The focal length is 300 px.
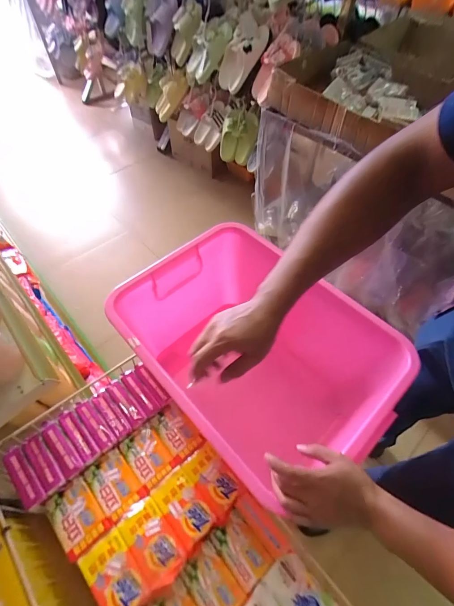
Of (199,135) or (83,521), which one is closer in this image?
(83,521)

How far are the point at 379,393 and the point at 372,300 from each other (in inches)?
25.23

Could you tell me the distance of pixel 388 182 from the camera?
33.7cm

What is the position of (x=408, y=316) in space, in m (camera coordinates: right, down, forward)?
(0.754, 0.055, 1.259)

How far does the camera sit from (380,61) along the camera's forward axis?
109.0cm

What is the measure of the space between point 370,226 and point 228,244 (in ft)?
1.52

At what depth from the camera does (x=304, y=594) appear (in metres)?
0.50

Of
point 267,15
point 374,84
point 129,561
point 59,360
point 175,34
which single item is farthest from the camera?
point 175,34

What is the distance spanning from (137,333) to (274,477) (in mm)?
614

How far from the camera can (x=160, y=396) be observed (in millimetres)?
664

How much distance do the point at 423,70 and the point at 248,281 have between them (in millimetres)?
972

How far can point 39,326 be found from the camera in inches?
35.09

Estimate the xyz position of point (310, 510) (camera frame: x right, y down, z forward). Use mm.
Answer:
(111, 275, 402)

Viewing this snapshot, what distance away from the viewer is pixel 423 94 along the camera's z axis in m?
1.05

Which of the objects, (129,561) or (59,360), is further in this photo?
(59,360)

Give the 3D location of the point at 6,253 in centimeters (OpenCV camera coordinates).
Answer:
(-104.9, -23.7, 143.9)

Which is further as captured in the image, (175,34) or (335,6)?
(175,34)

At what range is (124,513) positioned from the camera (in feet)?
1.72

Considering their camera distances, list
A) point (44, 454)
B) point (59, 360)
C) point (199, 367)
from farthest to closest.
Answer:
point (59, 360) > point (44, 454) > point (199, 367)

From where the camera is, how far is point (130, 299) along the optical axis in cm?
68.8

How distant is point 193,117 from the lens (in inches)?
72.80

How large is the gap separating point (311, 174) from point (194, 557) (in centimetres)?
164.8

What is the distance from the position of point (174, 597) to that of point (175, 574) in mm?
42
